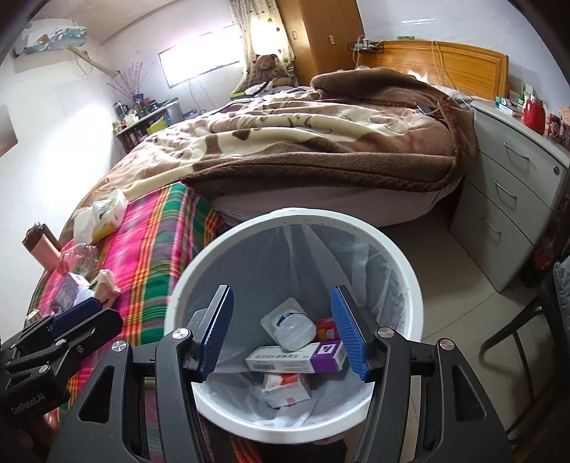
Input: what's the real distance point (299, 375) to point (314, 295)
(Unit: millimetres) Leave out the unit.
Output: 122
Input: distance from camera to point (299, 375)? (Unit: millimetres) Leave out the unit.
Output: 217
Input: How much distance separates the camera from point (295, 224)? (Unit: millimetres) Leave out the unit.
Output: 269
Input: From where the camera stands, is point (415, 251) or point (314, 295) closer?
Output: point (314, 295)
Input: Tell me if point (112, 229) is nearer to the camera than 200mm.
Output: No.
